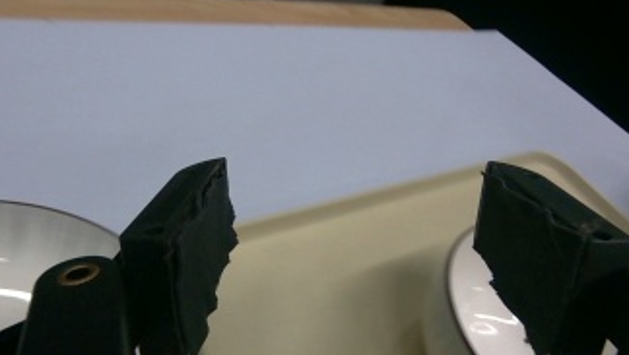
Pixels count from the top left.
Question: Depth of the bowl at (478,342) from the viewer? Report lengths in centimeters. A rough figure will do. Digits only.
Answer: 18

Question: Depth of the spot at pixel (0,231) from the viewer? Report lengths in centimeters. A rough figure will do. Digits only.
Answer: 19

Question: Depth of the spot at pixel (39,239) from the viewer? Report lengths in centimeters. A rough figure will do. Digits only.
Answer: 19

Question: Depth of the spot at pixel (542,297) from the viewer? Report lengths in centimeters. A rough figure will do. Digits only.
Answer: 8

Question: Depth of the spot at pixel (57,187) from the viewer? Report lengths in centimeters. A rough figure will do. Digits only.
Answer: 23

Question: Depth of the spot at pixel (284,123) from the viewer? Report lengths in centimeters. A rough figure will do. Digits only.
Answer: 34

